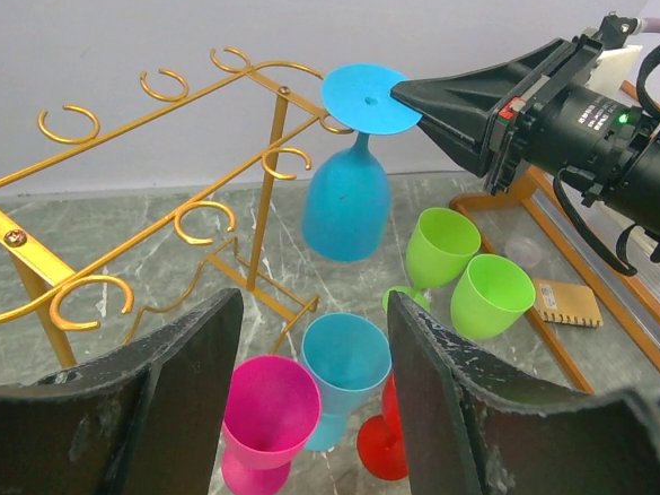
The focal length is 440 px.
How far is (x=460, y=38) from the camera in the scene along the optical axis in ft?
2.30

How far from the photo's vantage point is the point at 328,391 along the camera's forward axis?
0.39 metres

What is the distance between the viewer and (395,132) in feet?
0.97

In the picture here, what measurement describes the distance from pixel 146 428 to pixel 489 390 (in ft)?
0.19

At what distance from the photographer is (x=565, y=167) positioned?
0.894 ft

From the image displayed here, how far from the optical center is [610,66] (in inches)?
11.97

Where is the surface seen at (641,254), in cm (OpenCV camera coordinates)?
(46.3, 1.1, 64.8)

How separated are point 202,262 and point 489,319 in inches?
14.44

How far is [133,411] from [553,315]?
738mm

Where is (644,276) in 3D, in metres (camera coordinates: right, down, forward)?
(0.474, 0.043, 0.656)

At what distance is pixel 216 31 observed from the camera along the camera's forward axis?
0.58m

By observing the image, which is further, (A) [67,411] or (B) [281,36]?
(B) [281,36]

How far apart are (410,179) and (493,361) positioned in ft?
2.69

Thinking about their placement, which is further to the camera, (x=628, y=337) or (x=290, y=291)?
(x=628, y=337)

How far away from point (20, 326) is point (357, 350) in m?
0.41

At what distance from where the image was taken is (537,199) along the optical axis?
0.89 meters

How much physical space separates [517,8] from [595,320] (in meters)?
0.51

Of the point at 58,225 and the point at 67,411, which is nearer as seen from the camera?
the point at 67,411

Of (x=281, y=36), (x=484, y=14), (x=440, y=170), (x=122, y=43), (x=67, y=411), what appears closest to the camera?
(x=67, y=411)

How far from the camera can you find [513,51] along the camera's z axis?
75.4 cm

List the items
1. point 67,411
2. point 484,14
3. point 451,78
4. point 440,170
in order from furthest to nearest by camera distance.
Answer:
point 440,170, point 484,14, point 451,78, point 67,411

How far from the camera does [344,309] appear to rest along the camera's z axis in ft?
2.10

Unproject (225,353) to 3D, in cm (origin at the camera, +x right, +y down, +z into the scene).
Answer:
(-3.0, 3.0, 12.6)
